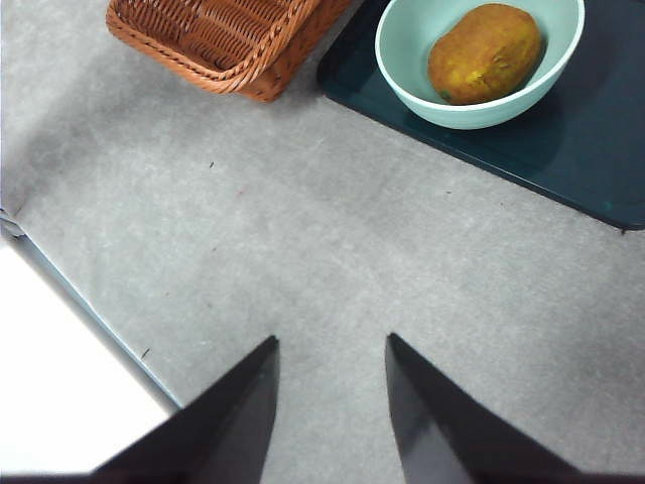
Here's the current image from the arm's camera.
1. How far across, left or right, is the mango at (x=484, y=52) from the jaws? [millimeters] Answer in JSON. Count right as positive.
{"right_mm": 93}
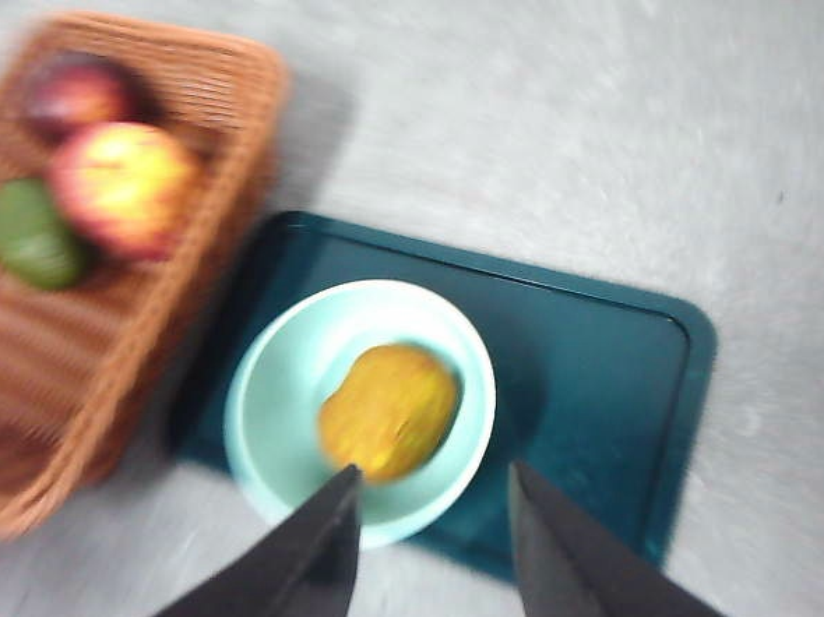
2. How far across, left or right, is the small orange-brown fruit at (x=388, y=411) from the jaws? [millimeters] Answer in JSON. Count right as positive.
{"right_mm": -20}
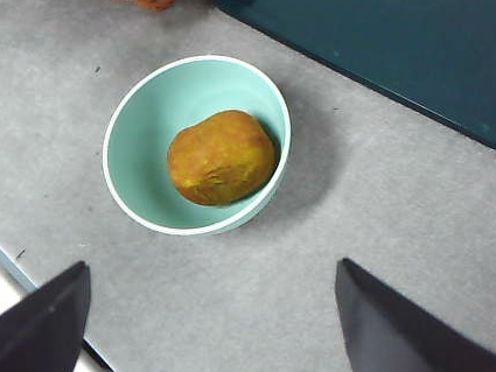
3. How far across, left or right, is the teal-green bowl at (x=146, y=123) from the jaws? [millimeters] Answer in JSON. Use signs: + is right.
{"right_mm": -47}
